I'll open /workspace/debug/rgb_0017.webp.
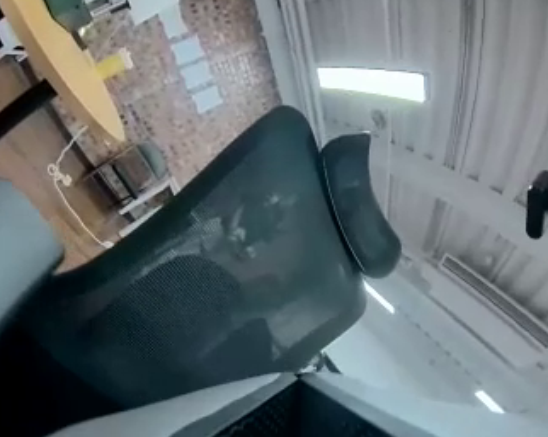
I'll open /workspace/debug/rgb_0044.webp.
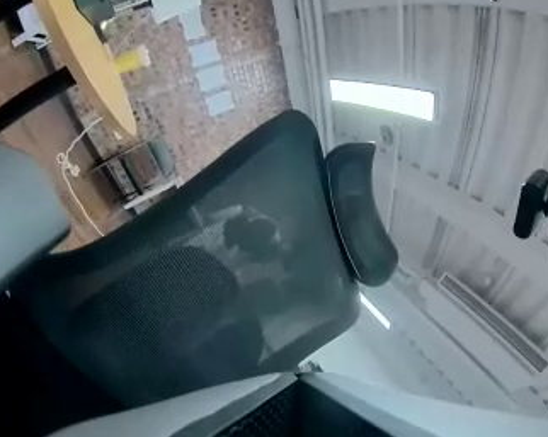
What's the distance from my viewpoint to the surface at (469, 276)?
about 7.4 feet
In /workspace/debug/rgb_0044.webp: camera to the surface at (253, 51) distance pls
about 8.3 feet
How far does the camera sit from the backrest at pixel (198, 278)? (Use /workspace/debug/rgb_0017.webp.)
about 1.2 feet
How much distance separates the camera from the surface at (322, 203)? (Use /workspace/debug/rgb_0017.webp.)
about 1.7 feet
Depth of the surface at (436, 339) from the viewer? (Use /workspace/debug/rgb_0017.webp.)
about 10.1 feet
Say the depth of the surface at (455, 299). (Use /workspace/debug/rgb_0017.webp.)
about 7.5 feet
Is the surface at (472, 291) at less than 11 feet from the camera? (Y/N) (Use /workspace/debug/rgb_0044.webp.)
Y
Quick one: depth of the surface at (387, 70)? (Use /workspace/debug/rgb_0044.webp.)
about 7.0 feet
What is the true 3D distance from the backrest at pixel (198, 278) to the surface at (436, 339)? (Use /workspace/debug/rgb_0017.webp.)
about 13.1 feet
